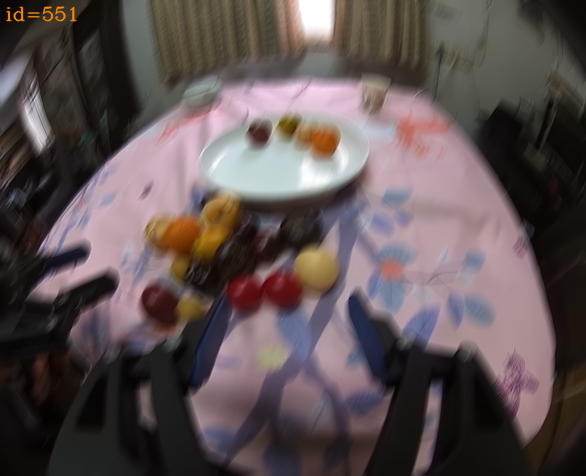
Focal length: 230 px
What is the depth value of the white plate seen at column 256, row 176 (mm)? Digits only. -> 312
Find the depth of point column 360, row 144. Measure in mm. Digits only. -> 309
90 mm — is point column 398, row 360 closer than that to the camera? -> yes
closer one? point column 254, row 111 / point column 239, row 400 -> point column 239, row 400
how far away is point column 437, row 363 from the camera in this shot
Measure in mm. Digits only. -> 63
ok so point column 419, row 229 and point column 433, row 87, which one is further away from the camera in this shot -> point column 433, row 87
